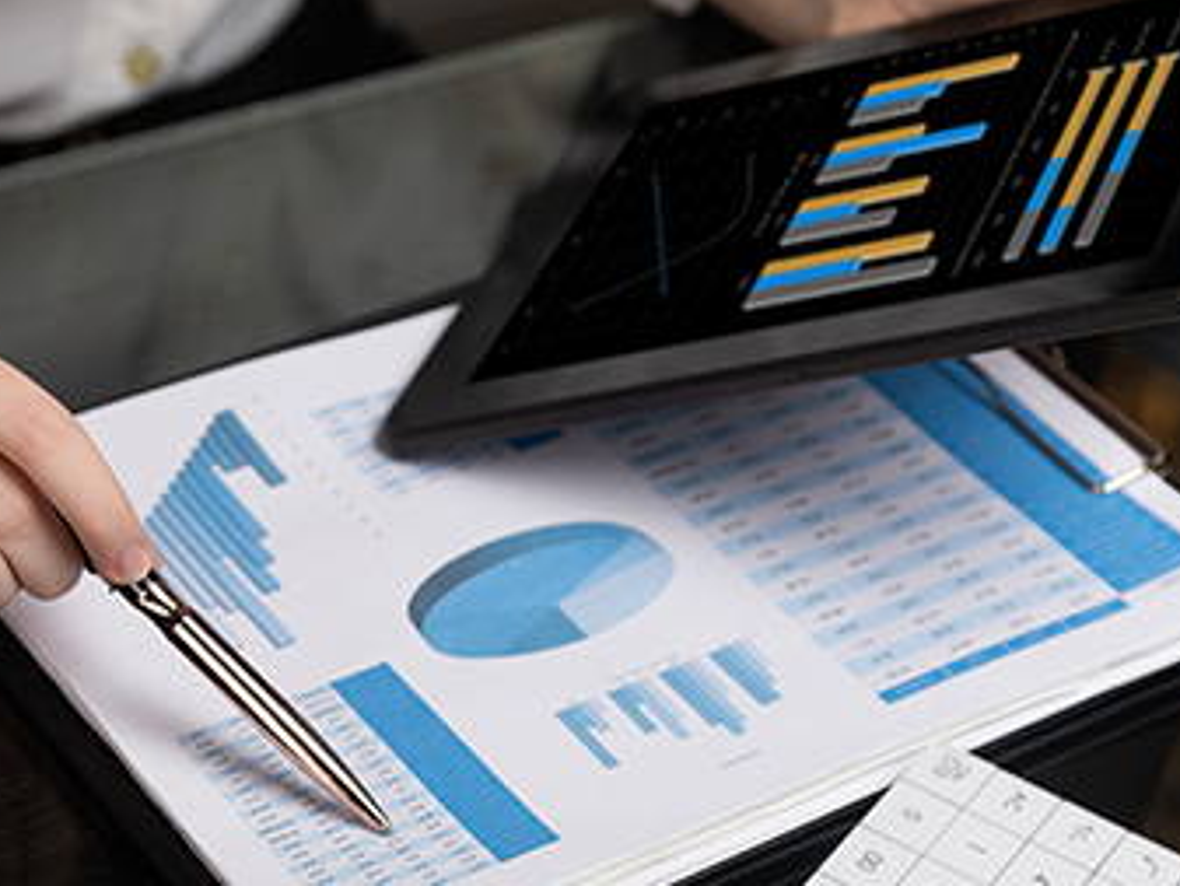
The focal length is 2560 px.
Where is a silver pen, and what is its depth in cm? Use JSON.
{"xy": [253, 695], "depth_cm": 60.6}
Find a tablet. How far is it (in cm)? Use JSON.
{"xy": [901, 197], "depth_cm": 70.4}
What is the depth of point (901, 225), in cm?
69.3
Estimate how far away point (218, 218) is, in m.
0.810
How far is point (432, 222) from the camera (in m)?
0.811
